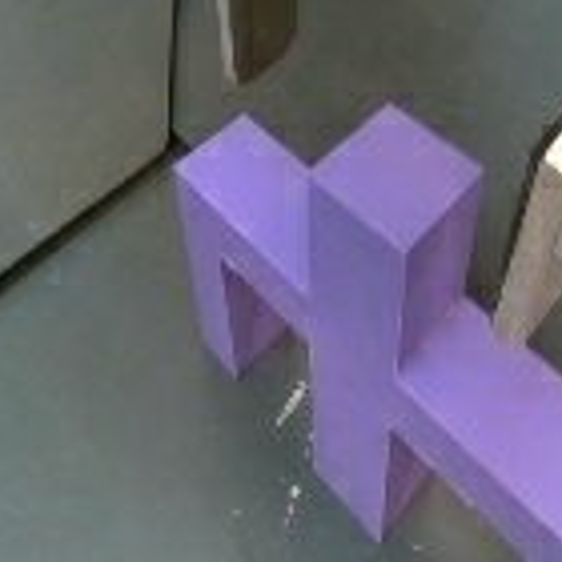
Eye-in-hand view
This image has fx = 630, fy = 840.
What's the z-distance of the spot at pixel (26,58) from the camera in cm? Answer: Around 28.1 centimetres.
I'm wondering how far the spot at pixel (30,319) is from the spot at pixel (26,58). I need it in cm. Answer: The distance is about 8.5 centimetres.
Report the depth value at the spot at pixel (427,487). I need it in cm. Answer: Its depth is about 21.6 centimetres.
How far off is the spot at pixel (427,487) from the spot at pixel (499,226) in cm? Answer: Somewhere around 7.4 centimetres.
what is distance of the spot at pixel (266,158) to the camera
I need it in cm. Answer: 20.6 centimetres or so.
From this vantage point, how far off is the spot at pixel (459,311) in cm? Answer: It's roughly 16.7 centimetres from the lens.
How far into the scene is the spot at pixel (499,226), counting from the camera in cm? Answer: About 21.8 centimetres.
